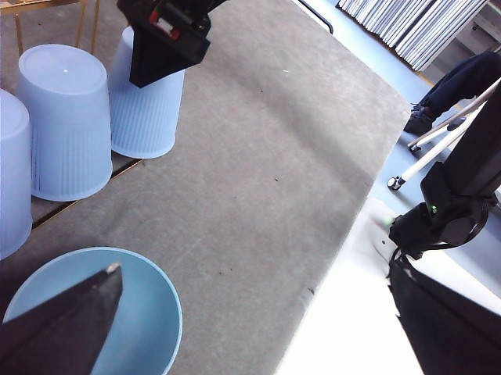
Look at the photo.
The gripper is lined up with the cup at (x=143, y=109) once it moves 106 millimeters to the left and 23 millimeters up.
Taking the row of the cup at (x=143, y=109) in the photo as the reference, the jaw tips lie below it.
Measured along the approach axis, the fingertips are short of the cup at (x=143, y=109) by 232 millimeters.
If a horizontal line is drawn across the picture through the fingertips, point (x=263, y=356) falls below it.
